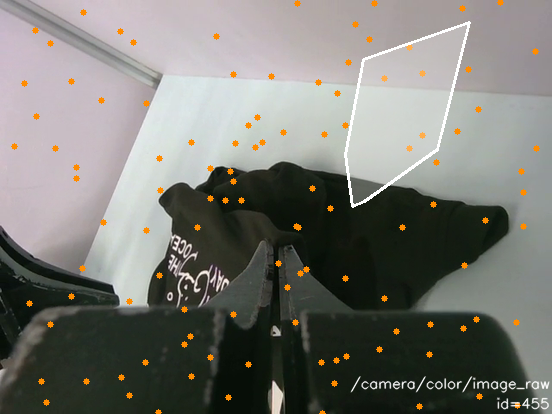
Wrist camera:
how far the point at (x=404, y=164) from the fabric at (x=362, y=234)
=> 5.6 cm
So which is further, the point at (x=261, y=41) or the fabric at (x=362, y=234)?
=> the point at (x=261, y=41)
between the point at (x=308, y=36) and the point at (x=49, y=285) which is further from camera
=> the point at (x=49, y=285)
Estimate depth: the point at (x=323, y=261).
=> 21.6 cm
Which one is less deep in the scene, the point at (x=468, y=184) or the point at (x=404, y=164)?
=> the point at (x=468, y=184)
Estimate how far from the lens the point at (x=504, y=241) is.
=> 16.9 cm
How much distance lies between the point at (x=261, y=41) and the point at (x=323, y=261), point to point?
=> 18.8 cm
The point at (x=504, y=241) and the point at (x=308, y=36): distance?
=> 17.8 cm
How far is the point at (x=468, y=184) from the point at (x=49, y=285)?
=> 33.6 cm
